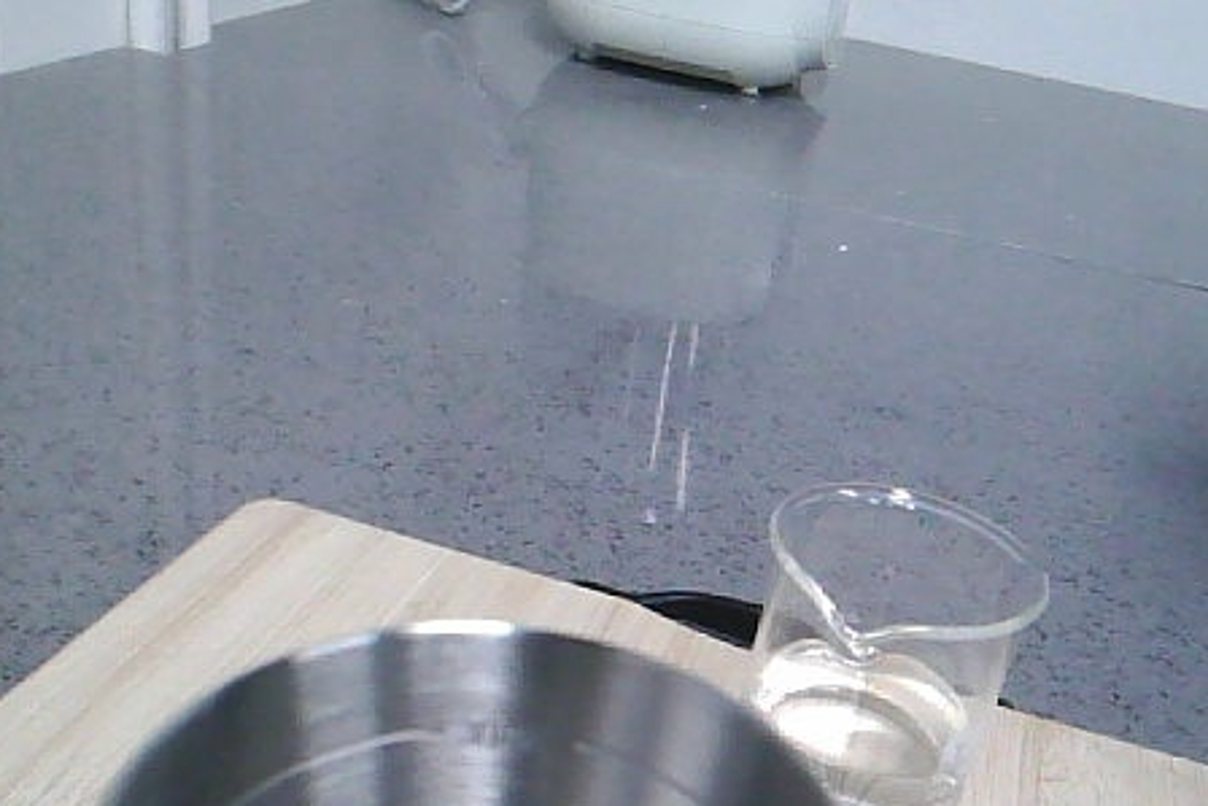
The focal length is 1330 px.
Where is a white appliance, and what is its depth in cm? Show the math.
Pixel: (742, 20)
Edge pixels: (556, 22), (842, 22)
Apparent span = 842 − 556 = 286 px
Real span ≈ 20.3 cm
Depth = focal length × real span ÷ apparent span = 1330 × 20.3 ÷ 286 = 94.4 cm
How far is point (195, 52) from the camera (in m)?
0.791
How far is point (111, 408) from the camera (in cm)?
40.2
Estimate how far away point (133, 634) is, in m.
0.280
